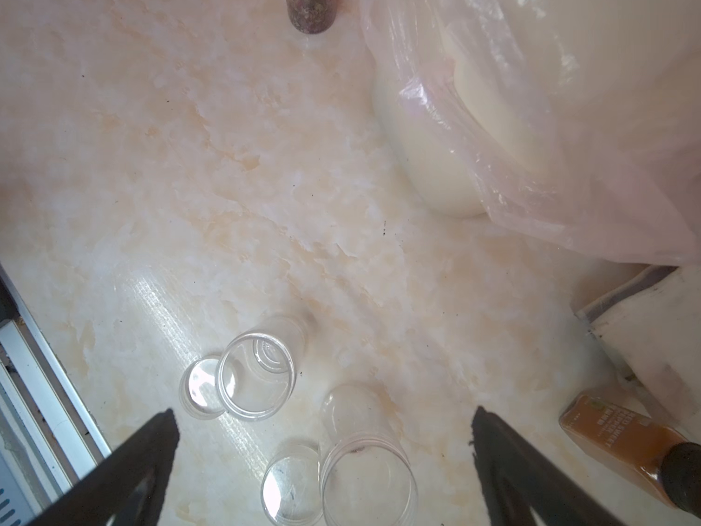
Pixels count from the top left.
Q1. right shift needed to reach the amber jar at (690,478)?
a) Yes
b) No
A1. a) Yes

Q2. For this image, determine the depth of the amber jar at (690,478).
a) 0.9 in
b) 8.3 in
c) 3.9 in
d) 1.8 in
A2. b) 8.3 in

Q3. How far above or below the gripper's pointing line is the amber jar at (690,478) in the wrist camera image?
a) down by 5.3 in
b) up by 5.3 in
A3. a) down by 5.3 in

